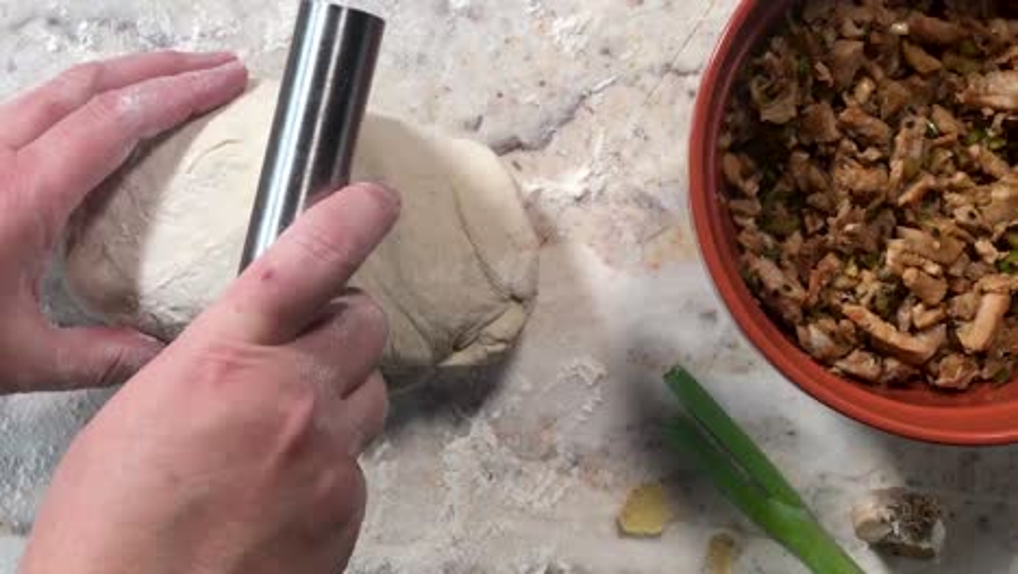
The depth of the raw dough at [410, 275] is 0.684 m.
From the viewpoint of this photo, the surface at [986, 131] is 0.661 m away.
Along the camera's viewing axis, the surface at [90, 209] is 0.676 m out.
The surface at [203, 333] appears at a camera distance of 0.586 m.
Looking through the camera, the surface at [18, 453] is about 0.762 m away.
The segment joining the raw dough at [410, 275] and the surface at [203, 333] has a length of 0.118 m.
